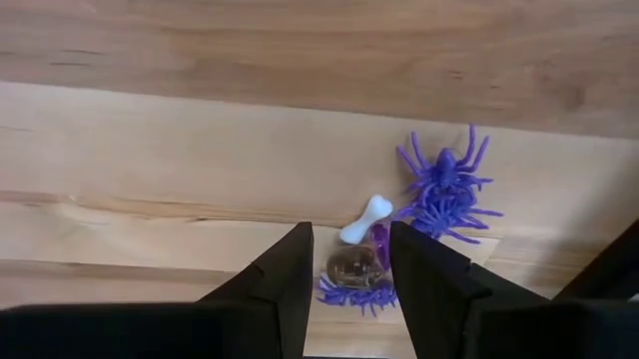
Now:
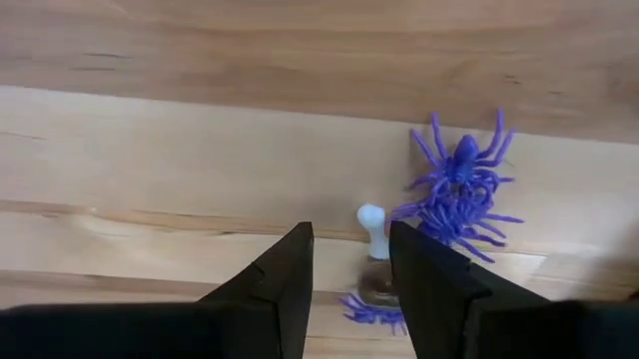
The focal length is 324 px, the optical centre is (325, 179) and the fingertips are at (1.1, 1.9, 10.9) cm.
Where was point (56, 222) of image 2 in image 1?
[36, 211]
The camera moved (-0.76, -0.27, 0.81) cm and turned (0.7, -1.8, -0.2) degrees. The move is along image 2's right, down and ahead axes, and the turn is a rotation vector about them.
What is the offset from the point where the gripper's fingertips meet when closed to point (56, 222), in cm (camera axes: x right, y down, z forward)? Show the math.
In image 1: (36, 211)
Lens distortion: small
With the camera's turn undone = (36, 211) rotated by (-0.7, 1.8, 0.2) degrees = (53, 213)
Parallax in y = 213 - 222 = -9 px, too small to triangulate
Depth by eye ≈ 12.0 cm
Right of the camera = (x - centre x) × depth / focal length = (56 - 325) × 12.0 / 324 = -10.0 cm
Down from the camera = (y - centre y) × depth / focal length = (222 - 179) × 12.0 / 324 = 1.6 cm
From the fingertips = (right, down, depth) - fingertips = (-10.0, 1.6, 12.0) - (1.1, 1.9, 10.9) = (-11.1, -0.3, 1.1) cm
Between the fingers? no
